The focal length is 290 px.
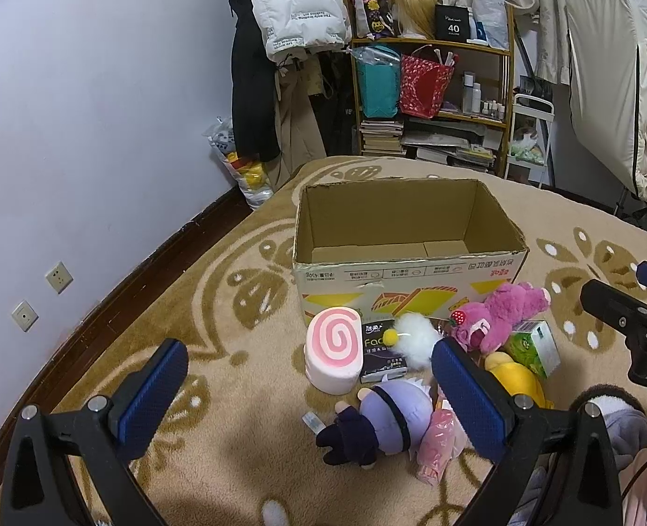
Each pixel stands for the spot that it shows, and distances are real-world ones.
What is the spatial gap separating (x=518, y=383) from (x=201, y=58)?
1.443 metres

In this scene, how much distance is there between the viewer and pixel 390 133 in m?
1.152

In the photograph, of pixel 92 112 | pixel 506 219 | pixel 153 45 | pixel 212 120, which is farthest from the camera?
pixel 212 120

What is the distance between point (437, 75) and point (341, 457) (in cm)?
117.8

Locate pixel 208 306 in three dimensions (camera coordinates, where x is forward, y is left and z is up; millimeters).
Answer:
(379, 160, -62)

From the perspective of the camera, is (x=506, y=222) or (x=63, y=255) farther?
(x=63, y=255)

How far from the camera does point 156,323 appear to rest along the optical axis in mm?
360

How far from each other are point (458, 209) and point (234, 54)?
110.3 centimetres

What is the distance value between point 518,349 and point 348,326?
17.5 centimetres

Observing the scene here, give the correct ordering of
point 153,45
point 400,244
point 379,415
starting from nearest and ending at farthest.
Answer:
point 379,415 < point 400,244 < point 153,45

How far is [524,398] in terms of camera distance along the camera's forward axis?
0.063 meters

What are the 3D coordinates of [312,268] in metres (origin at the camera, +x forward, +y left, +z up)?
(0.255, 0.010, -0.005)

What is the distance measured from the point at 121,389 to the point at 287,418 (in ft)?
0.717

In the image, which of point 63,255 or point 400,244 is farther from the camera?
point 63,255

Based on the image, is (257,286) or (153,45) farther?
(153,45)

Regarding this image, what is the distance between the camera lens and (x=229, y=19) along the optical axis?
3.181 feet

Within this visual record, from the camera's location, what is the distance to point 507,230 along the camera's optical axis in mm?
282

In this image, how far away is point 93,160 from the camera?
722 millimetres

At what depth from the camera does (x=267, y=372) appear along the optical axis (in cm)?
28.9

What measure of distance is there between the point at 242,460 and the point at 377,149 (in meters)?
1.265

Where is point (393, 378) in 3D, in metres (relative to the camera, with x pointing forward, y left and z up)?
(0.268, -0.071, -0.116)

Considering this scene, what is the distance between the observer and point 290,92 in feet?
3.406

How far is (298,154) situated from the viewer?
49.45 inches
